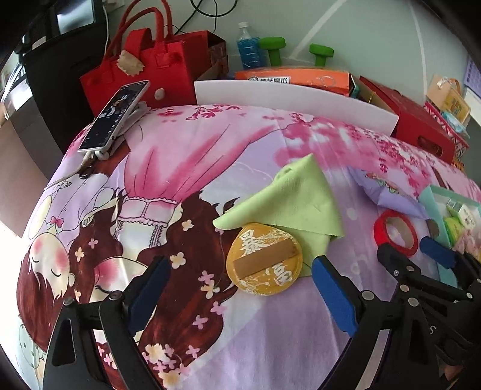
> Jaw opening for the round yellow puff, in inches?
Approximately 1.9 inches.
